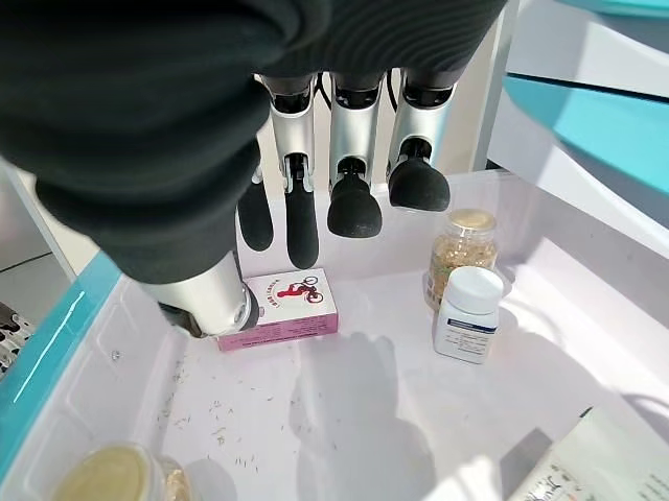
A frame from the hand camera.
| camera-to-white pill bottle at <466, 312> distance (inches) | 10 |
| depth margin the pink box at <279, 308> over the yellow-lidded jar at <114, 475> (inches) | 6 |
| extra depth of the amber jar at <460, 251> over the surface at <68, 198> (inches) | 9 |
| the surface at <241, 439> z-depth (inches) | 9 |
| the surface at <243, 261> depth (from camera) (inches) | 13 |
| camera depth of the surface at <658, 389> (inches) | 9 |
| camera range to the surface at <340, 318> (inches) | 12 |
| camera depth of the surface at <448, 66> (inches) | 3 |
